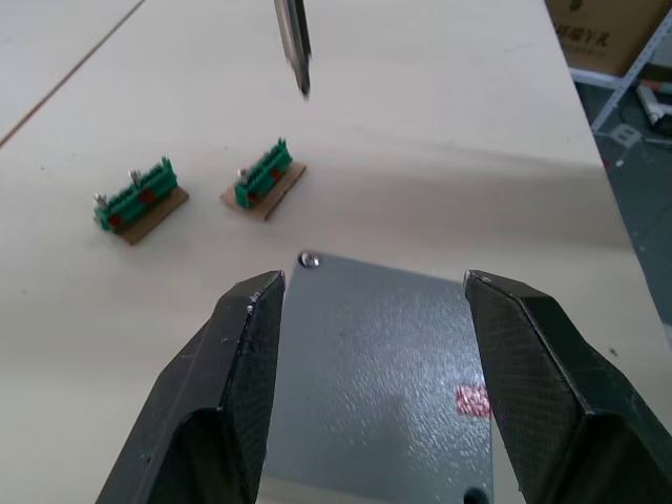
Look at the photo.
Does point [338, 348] or point [118, 225] sit farther from the camera?
Point [118, 225]

Does point [202, 209] or point [51, 119] sit farther from the camera?
Point [51, 119]

Does point [613, 226] or point [396, 483] sit farther from the camera?
Point [613, 226]

